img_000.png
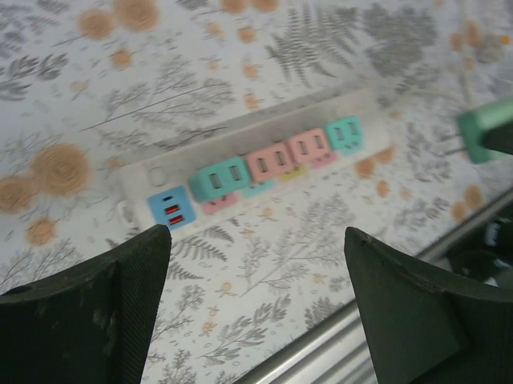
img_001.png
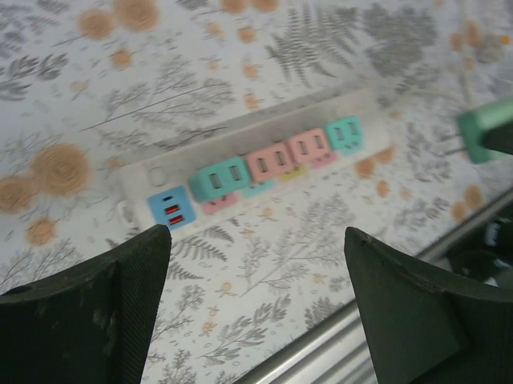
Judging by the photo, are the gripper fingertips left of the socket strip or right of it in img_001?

right

